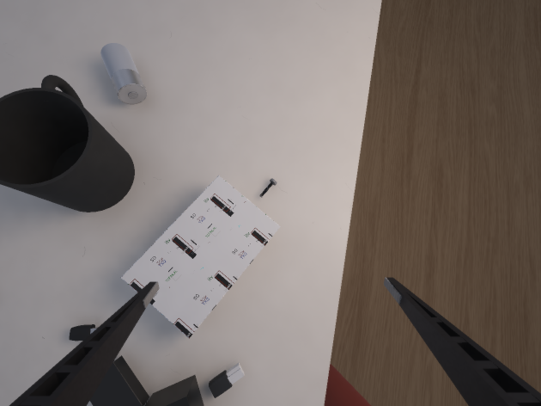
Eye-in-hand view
From this vantage point, how far off is the point at (294, 322)? Use meters. Roughly is fine.
Approximately 0.27 m.
Find the distance between the box at (202, 255) and the plug at (225, 380). Use meters. Roughly is fine.
Approximately 0.13 m.
Would the point at (441, 68) be farther from the viewpoint than the mug at (49, 146)? True or false?
True.
How far away does the bolt at (268, 187) sit from the point where this was shot? Use meters. Roughly is fine.
Approximately 0.30 m.
Where along the depth axis is the plug at (225, 380), counting from the camera? Use meters. Roughly is fine.
Approximately 0.23 m.
depth from camera for the point at (240, 251)
Use meters. Roughly is fine.
Approximately 0.24 m.
